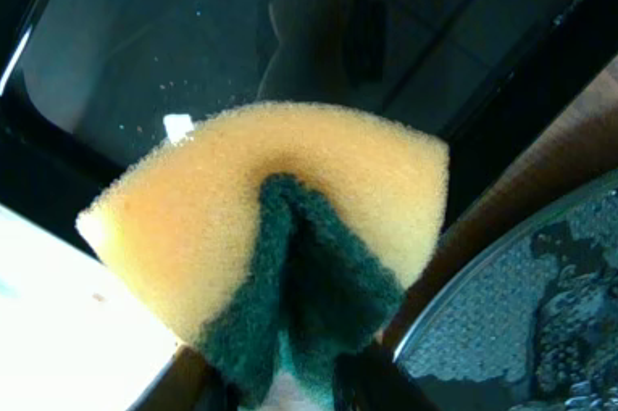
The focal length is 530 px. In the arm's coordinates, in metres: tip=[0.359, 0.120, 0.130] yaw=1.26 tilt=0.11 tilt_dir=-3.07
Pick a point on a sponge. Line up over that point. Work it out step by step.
Sponge: pixel (265, 208)
Spot straight below the gripper: (295, 118)
Gap right in the image ≈ -0.001 m
Gap up in the image ≈ 0.031 m, after correcting for the viewing angle (in raw pixels, the point is below the landing spot)
Image right, in the arm's axes = (cos(yaw), sin(yaw)) = (cos(1.26), sin(1.26)) = (0.306, 0.952)
Image up, in the arm's axes = (-sin(yaw), cos(yaw)) = (-0.952, 0.306)
Move = gap right × image right + gap up × image up = -0.001 × (0.306, 0.952) + 0.031 × (-0.952, 0.306) = (-0.030, 0.009) m
Target = tip + move = (0.359, 0.120) + (-0.030, 0.009) = (0.329, 0.129) m
Length of the move = √((-0.030)² + 0.009²) = 0.031 m
Lined up already (within 0.02 m)? 0.031 ≥ 0.02, so no
